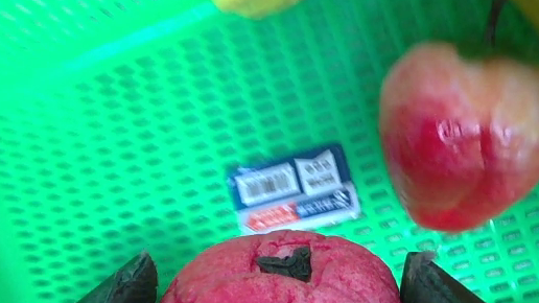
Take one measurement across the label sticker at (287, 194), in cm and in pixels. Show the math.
True size ≈ 5.4 cm
Edges: (236, 208), (350, 179)
Size in the image = √((350 − 236)² + (208 − 179)²) = 118 px
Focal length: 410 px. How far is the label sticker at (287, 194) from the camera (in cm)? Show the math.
Distance = focal length × true size / size in the image = 410 × 5.4 / 118 = 18.8 cm
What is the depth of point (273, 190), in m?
0.188
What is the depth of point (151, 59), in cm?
19.5
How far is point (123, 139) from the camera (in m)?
0.199
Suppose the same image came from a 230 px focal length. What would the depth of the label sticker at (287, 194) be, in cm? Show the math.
Distance = focal length × true size / size in the image = 230 × 5.4 / 118 = 10.5 cm
